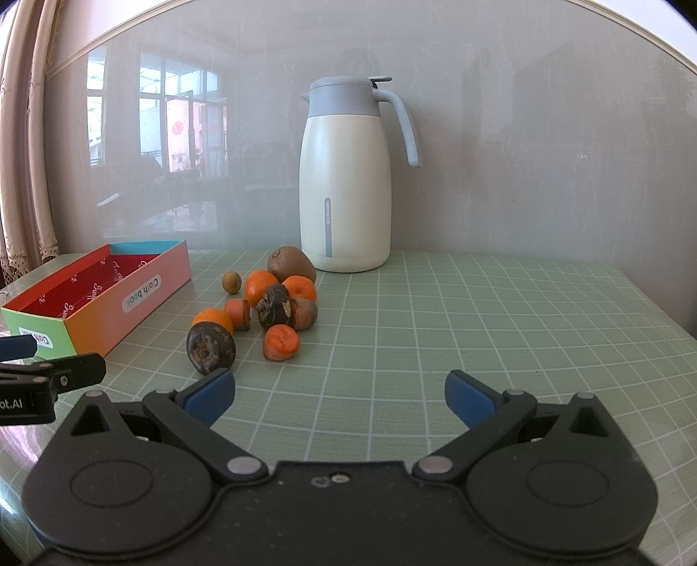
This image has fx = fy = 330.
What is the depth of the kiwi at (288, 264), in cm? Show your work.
Real size ~ 4.9 cm
Opposite edges: (267, 264), (312, 264)
Size in pixels = 312 - 267 = 45 px
Depth = focal length * real size / size in pixels = 330 * 4.9 / 45 = 35.9 cm
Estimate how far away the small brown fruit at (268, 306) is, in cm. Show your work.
Real size ~ 3.1 cm
Opposite edges: (256, 309), (290, 303)
Size in pixels = sqrt((290 - 256)**2 + (309 - 303)**2) = 35 px
Depth = focal length * real size / size in pixels = 330 * 3.1 / 35 = 29.2 cm
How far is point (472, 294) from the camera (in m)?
0.369
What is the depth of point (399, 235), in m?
0.529
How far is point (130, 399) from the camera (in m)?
0.208
